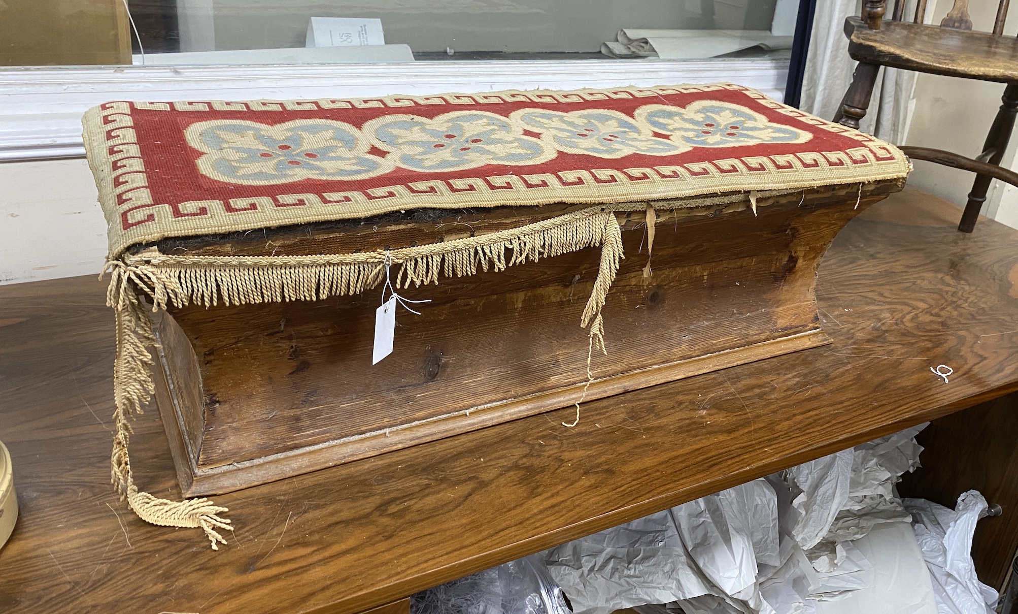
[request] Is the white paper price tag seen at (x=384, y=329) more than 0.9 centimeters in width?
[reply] yes
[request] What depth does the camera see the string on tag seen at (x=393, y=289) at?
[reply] approximately 116.0 centimeters
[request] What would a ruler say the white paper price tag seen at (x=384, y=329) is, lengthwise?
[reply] approximately 7.1 centimeters
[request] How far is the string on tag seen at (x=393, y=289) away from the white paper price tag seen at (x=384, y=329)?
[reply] approximately 4.3 centimeters
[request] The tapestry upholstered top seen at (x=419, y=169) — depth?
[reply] approximately 119.6 centimeters
